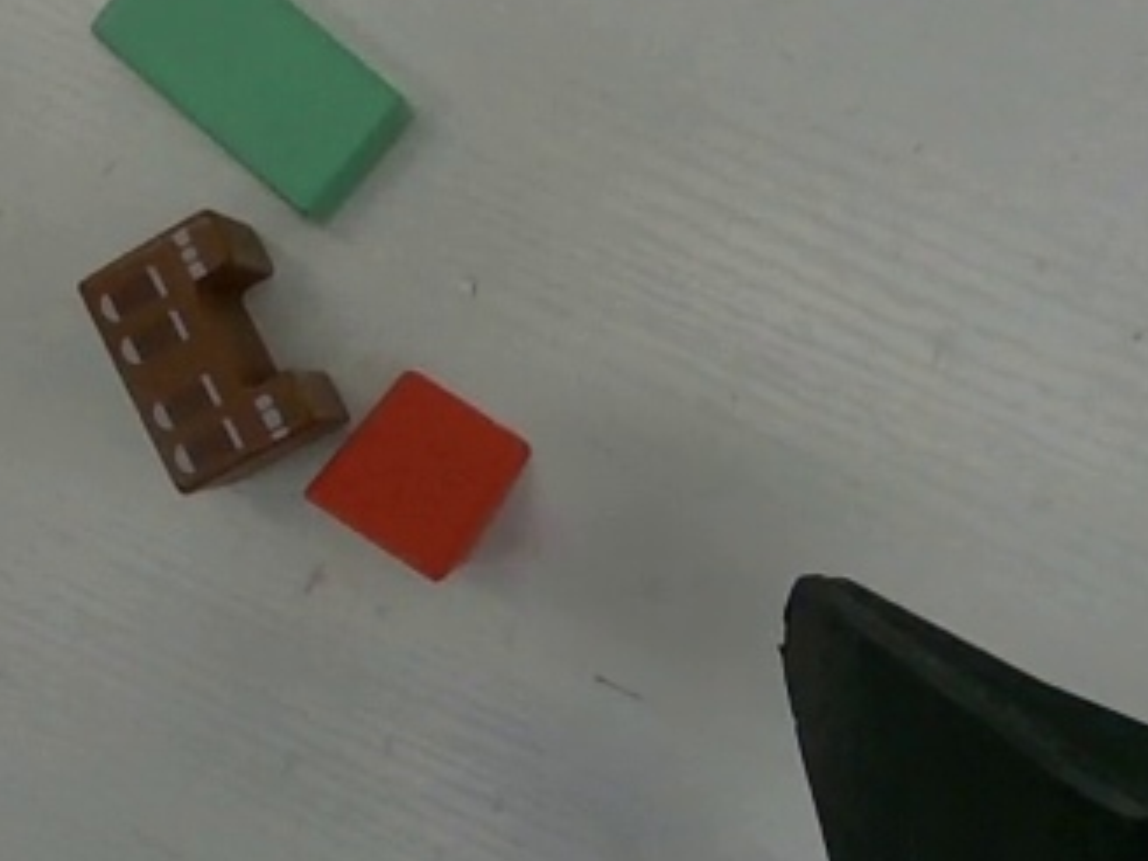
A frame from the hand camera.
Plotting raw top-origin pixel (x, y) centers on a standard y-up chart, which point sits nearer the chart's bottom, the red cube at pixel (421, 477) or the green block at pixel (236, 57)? the green block
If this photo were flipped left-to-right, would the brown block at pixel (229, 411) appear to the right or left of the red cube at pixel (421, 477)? right
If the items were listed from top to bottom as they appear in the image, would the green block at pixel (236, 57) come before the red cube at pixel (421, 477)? yes
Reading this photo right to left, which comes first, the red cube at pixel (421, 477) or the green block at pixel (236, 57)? the red cube
